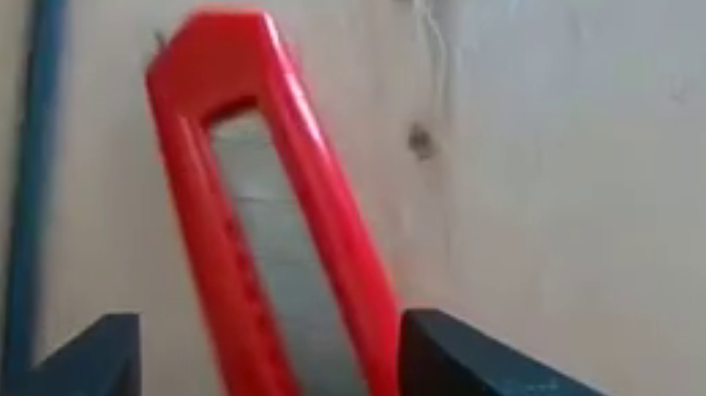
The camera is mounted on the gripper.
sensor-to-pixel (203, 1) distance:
0.150 metres
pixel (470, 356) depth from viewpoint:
0.093 metres
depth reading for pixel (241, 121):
0.139 metres
